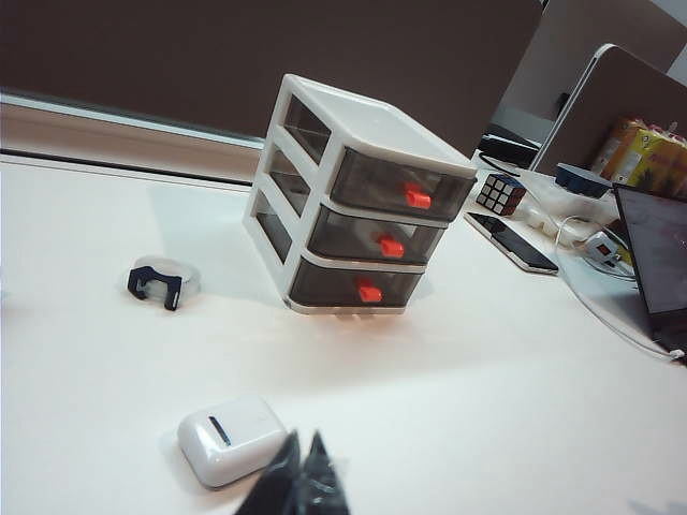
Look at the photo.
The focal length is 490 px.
What's the distance from the claw tips to the case, in millimeters? Roughly is fine. Number only.
182
